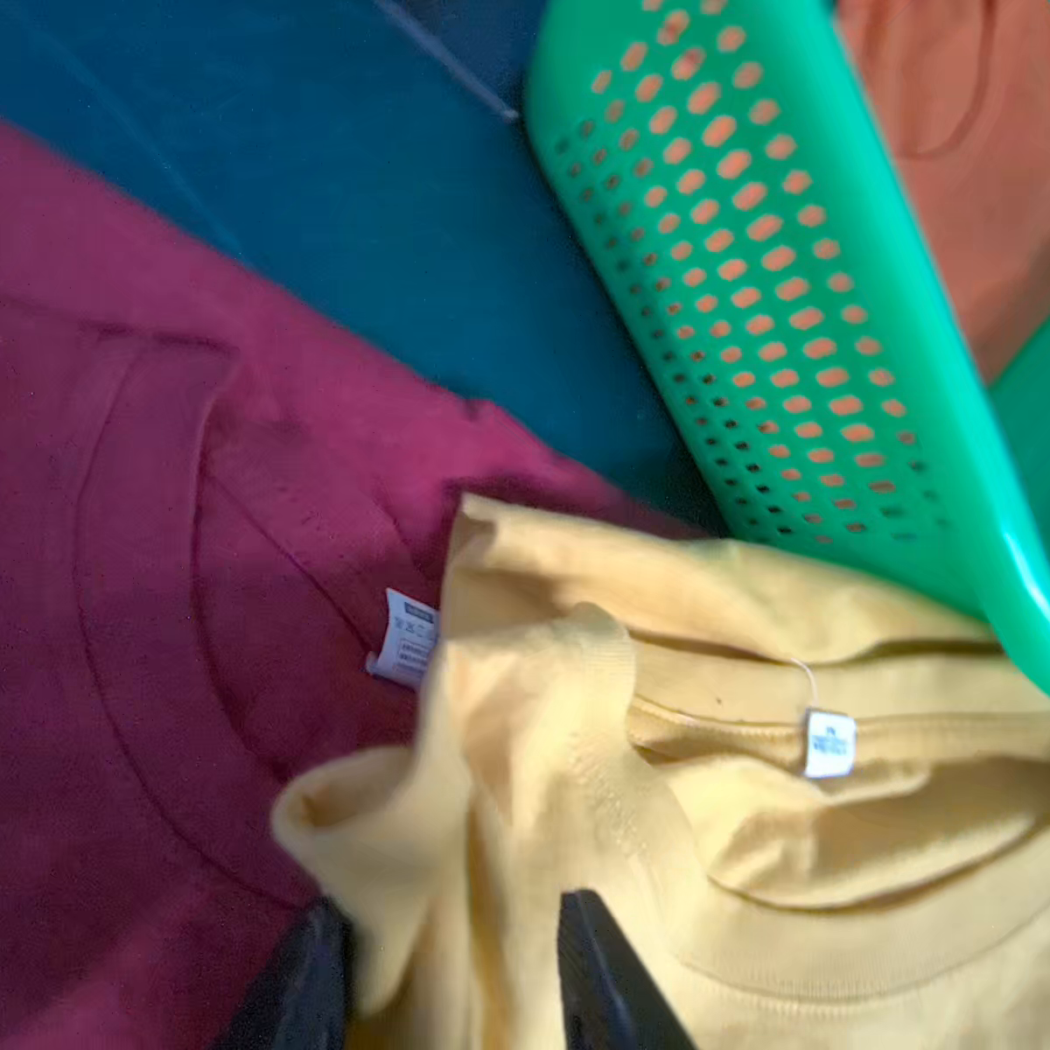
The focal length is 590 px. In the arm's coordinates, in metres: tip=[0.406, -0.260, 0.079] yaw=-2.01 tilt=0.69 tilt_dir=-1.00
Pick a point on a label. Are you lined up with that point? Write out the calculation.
Label: at (413, 621)
Going straight down, the gripper lands at: (449, 861)
Offset right in the picture ≈ 0.007 m, ignoring height (the point only appears left of the landing spot because of the viewpoint)
Offset up in the picture ≈ 0.037 m
Picture right, in the arm's axes = (cos(yaw), sin(yaw)) = (cos(-2.01), sin(-2.01)) = (-0.425, -0.905)
Picture up, in the arm's axes = (-sin(yaw), cos(yaw)) = (0.905, -0.425)
Move = offset right * picture right + offset up * picture up = 0.007 * (-0.425, -0.905) + 0.037 * (0.905, -0.425) = (0.031, -0.022) m
New position = tip + move = (0.406, -0.260) + (0.031, -0.022) = (0.437, -0.282) m
Length of the move = sqrt(0.031^2 + (-0.022)^2) = 0.038 m
Lined up (within 0.02 m)? 0.038 >= 0.02, so no
